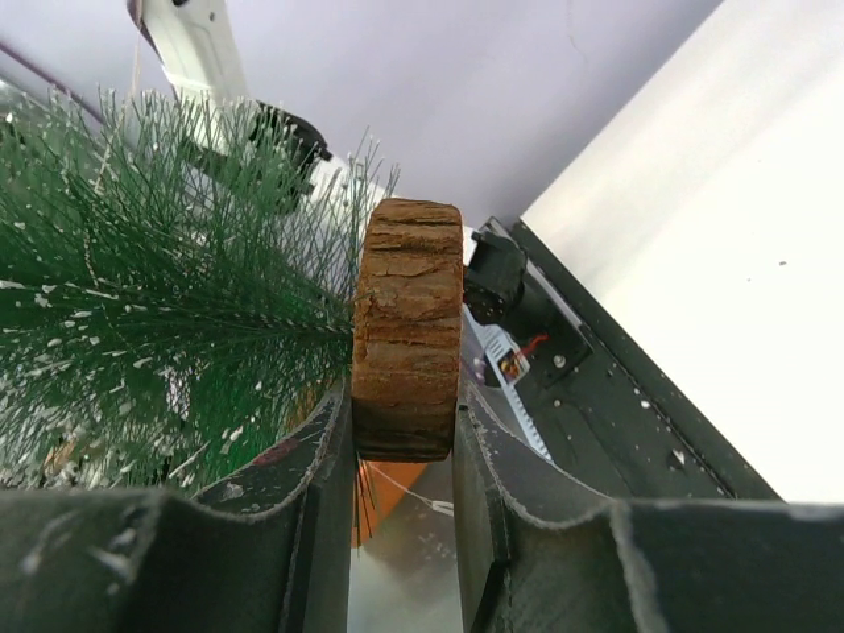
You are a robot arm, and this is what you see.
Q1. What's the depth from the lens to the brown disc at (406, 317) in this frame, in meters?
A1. 0.123

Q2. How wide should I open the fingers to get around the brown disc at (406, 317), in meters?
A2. 0.025

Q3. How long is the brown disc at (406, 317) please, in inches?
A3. 2.7

